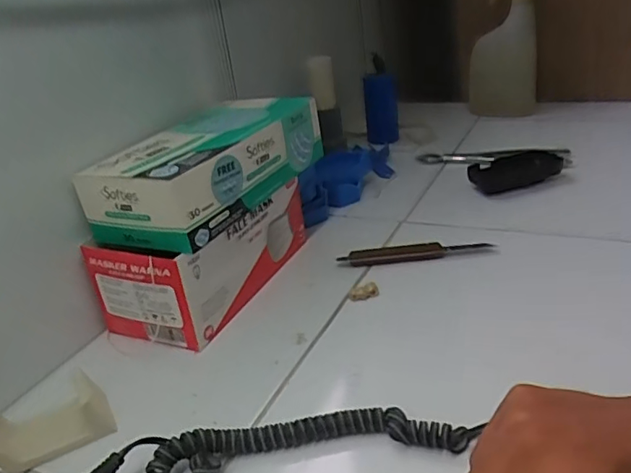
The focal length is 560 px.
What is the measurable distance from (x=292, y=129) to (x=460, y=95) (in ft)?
2.936

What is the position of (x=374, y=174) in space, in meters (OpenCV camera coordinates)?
(0.078, -0.082, 0.739)

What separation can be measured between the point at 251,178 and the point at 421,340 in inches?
10.41

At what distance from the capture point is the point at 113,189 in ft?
1.396

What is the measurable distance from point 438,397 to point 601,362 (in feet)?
0.601

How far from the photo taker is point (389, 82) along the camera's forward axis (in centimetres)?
85.2

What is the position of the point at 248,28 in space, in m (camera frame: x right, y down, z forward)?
(-0.119, -0.368, 0.988)

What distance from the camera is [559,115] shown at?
2.907 ft

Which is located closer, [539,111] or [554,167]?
[554,167]

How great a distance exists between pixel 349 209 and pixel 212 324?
0.255 m

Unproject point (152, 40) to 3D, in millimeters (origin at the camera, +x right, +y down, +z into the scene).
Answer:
(-191, -229, 654)

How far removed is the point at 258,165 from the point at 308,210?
0.151 metres

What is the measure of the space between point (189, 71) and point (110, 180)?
28.4 centimetres

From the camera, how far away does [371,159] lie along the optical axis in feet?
2.505

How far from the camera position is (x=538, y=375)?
2.036ft

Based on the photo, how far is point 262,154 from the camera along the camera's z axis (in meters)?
0.475

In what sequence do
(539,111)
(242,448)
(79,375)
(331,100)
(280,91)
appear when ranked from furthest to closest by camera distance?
(280,91), (539,111), (331,100), (79,375), (242,448)

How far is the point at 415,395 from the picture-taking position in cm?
63.1

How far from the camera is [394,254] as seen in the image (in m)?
0.536

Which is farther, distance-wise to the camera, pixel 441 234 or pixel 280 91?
pixel 280 91

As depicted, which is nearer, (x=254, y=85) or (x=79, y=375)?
(x=79, y=375)

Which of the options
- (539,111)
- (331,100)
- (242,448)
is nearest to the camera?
(242,448)

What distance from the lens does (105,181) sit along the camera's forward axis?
42.6 centimetres
